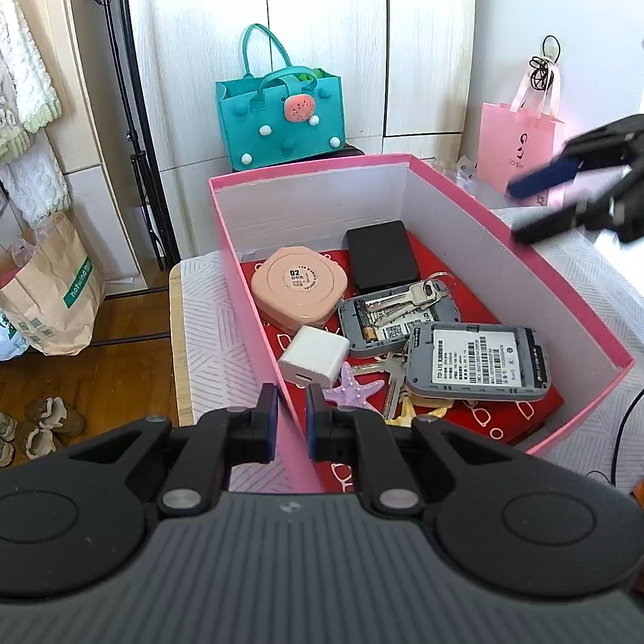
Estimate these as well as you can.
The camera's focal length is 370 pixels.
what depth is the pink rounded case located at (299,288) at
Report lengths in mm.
308 mm
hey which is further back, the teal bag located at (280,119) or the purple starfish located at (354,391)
The teal bag
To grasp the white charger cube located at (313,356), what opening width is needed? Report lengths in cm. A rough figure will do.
4 cm
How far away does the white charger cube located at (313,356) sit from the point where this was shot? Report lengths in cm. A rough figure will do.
27 cm
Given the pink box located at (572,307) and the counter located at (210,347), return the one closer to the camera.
The pink box
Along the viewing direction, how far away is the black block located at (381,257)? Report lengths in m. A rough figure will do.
0.34 m
